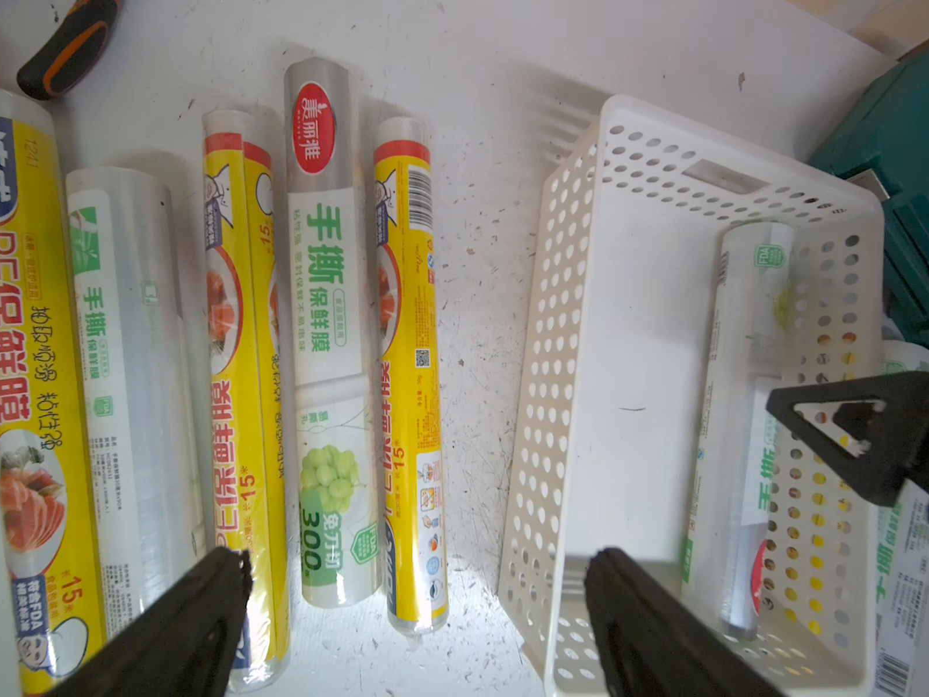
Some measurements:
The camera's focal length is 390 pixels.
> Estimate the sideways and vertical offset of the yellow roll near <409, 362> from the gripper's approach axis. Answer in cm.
0.6 centimeters to the left / 3.1 centimeters down
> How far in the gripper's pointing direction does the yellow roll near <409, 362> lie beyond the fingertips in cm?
15.3 centimeters
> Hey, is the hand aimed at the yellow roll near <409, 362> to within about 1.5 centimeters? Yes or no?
no
